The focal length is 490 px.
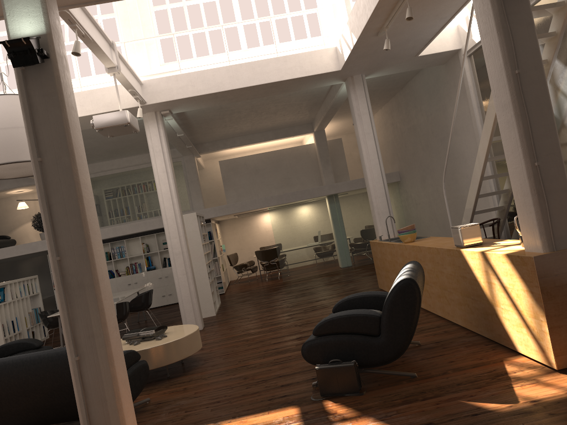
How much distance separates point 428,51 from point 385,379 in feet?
25.3

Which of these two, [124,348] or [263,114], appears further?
[263,114]

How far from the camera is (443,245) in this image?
7.41 m

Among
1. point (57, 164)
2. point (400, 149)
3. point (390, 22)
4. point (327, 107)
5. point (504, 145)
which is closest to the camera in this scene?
point (57, 164)

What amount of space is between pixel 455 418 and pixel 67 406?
398 centimetres

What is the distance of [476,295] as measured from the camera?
20.8ft

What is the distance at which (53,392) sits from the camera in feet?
17.1

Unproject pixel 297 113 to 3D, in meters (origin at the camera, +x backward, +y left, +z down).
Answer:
(-15.66, -0.45, -3.15)

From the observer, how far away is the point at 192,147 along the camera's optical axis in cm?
1563

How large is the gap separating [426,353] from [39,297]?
1152 cm

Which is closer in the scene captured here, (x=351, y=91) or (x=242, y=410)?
(x=242, y=410)

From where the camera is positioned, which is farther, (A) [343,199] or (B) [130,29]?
(A) [343,199]

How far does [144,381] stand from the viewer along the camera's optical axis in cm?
630

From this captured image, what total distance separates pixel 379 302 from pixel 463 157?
6.60 meters

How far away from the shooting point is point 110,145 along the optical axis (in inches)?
589

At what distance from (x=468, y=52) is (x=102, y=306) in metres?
9.36

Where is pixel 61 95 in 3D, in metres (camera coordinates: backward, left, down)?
(-4.70, 2.12, -1.12)

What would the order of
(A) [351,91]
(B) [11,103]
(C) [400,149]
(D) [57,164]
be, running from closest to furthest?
1. (D) [57,164]
2. (B) [11,103]
3. (A) [351,91]
4. (C) [400,149]

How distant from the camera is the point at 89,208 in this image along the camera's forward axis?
4.81 meters

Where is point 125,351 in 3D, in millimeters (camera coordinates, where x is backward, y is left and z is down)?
(-6073, 1948, 1716)

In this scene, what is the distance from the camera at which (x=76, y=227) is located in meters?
4.64

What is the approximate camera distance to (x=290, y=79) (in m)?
10.6

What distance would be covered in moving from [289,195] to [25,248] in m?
8.84
